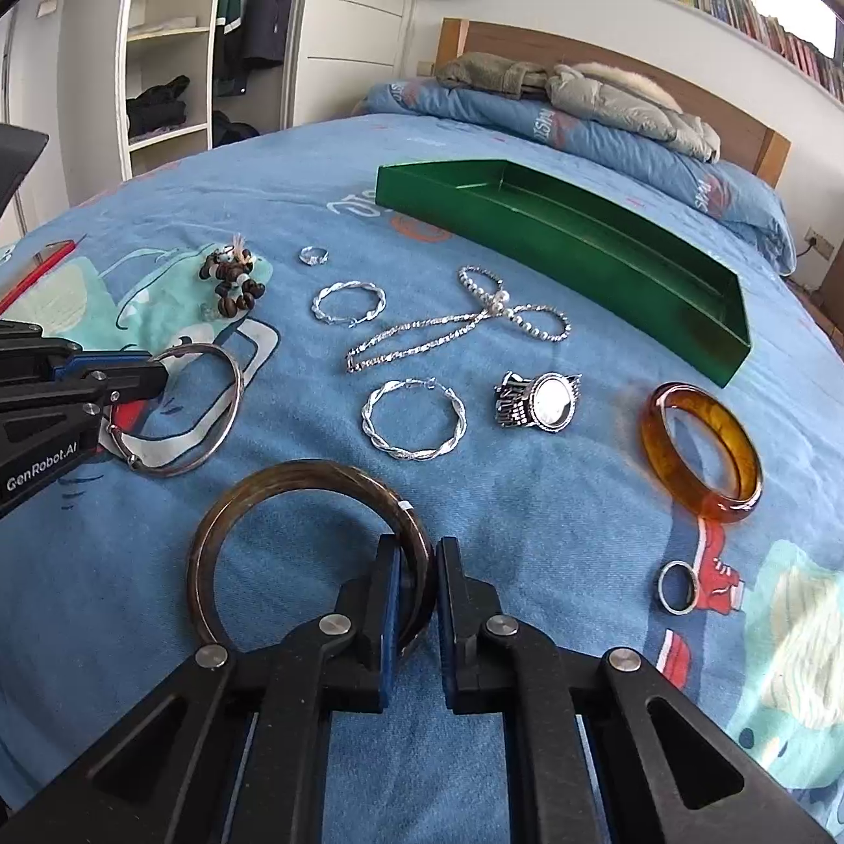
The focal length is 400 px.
[request] The wristwatch at x=544, y=402 needs to end up where the green tray at x=634, y=268 is; how far left/right, up/down and forward/back should it go by the camera's axes?
[reply] right: 7.9 centimeters / up: 8.9 centimeters / forward: 4.2 centimeters
[request] Does the wristwatch measure more than 0.9 centimeters in width?
[reply] yes
